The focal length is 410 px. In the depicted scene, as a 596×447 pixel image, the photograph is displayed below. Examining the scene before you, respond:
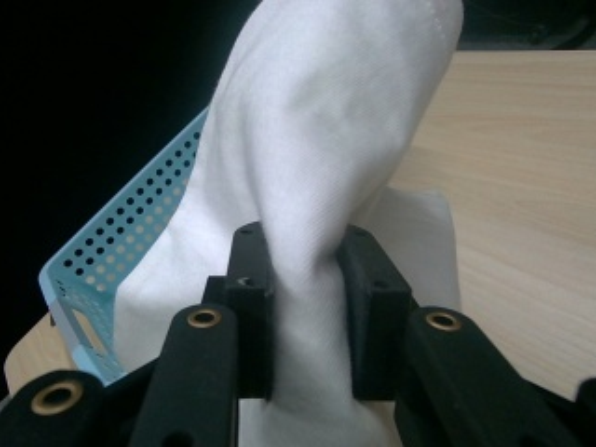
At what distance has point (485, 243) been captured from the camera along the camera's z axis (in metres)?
0.309

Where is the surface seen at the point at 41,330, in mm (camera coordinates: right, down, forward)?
(-312, 131, 464)

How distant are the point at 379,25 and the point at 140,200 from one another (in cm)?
39.4

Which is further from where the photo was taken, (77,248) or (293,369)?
(77,248)

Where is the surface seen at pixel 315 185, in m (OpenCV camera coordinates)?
(0.003, -0.008, 0.080)

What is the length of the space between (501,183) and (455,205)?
3.9 cm

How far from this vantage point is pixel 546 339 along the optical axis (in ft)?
0.828

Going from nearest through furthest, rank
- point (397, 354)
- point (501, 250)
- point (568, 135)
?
point (397, 354), point (501, 250), point (568, 135)

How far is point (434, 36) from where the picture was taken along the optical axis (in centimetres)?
8.7

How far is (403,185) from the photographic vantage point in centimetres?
37.5

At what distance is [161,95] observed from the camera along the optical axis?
0.893 m

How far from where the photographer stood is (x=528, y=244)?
294 millimetres

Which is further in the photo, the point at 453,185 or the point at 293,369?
the point at 453,185

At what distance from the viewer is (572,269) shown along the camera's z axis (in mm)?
273

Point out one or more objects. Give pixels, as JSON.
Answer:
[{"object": "fabric", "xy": [330, 138]}]

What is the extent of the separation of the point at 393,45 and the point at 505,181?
0.288m

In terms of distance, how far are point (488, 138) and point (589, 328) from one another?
0.602 ft

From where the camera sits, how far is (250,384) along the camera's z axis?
7.3cm
